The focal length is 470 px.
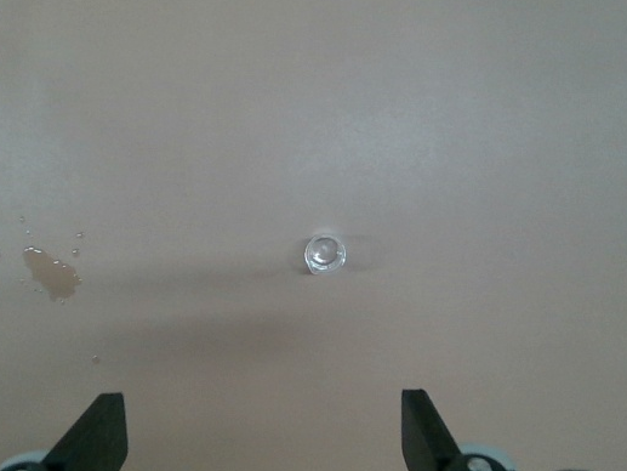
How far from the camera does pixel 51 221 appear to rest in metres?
0.64

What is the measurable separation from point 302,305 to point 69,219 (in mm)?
346

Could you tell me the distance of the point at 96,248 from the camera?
645 millimetres

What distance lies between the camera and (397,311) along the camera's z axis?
654 millimetres

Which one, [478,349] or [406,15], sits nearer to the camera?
[406,15]

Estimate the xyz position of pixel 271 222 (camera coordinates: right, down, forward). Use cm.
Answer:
(-5.9, -1.8, 64.2)

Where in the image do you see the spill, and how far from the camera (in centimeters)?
(53, 274), 64.8 centimeters

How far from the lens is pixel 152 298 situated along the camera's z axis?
2.138 feet

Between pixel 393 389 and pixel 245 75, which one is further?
pixel 393 389

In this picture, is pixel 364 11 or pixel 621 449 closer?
pixel 364 11

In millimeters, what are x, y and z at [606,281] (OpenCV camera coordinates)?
(400, 62, 651)

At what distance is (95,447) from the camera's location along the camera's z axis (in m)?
0.13

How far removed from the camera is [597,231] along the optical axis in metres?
0.65

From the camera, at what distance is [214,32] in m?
0.62

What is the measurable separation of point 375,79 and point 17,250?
55.1 cm

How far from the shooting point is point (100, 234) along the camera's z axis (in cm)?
64.3

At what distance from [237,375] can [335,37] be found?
0.48m

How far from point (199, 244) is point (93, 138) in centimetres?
20.5
